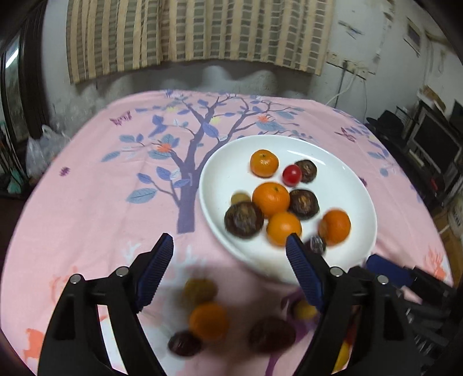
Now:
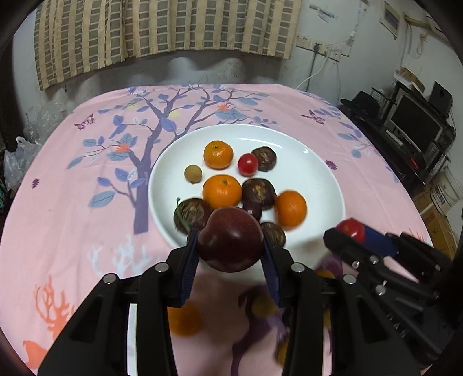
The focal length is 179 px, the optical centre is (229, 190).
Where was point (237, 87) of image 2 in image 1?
[273, 100]
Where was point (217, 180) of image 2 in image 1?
[269, 186]
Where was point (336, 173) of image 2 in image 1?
[369, 190]
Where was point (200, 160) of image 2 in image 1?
[245, 167]
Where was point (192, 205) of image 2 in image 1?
[245, 209]
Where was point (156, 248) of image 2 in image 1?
[202, 248]
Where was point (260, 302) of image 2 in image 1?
[304, 305]
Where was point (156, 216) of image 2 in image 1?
[208, 217]
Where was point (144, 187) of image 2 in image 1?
[189, 188]
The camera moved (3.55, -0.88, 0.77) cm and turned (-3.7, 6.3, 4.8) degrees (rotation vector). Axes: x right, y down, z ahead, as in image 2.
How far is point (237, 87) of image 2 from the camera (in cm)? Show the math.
In image 1: (273, 100)
Lens distortion: too large to triangulate
Estimated depth ≈ 49.4 cm
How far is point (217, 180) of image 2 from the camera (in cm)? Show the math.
In image 1: (269, 186)
Lens distortion: small
Without the rotation = (269, 186) rotated by (3.7, -6.3, -4.8) degrees = (248, 172)
Parallax in x = 248 − 217 = 31 px
Pixels from centre = 248 − 229 = 19 px
Depth = (focal length × move right − pixels from centre × move ahead) ÷ parallax = (179 × 3.55 − 19 × 0.77) ÷ 31 = (635.45 − 14.63) ÷ 31 = 620.82 ÷ 31 = 20.0 cm
